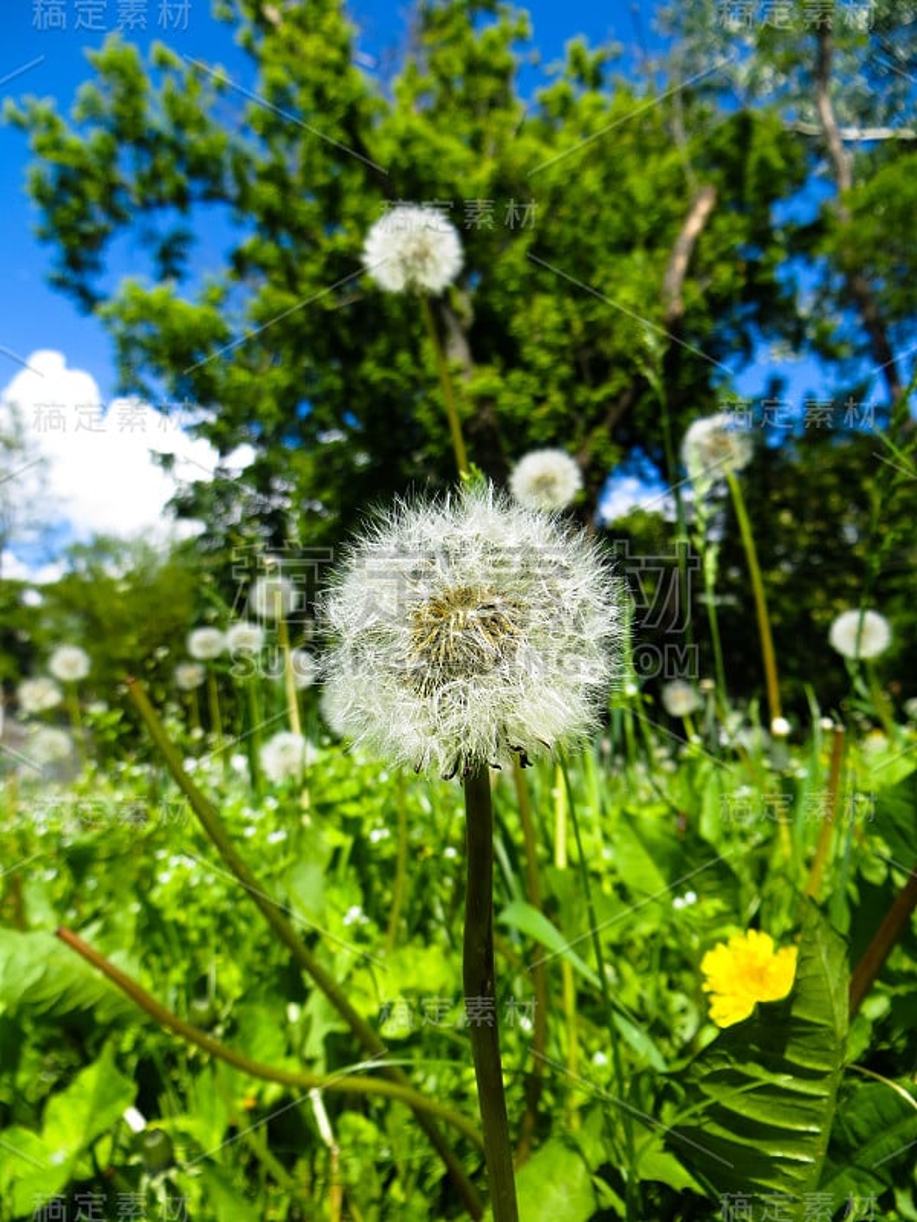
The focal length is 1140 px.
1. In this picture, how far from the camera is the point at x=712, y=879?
37.3 centimetres
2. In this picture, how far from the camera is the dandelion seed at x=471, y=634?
20.7 centimetres
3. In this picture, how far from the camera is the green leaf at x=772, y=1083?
23.2 centimetres
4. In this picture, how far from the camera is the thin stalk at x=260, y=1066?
25.5 centimetres
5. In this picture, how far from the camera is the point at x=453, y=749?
19.5 centimetres
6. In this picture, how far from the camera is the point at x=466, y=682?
20.1 centimetres
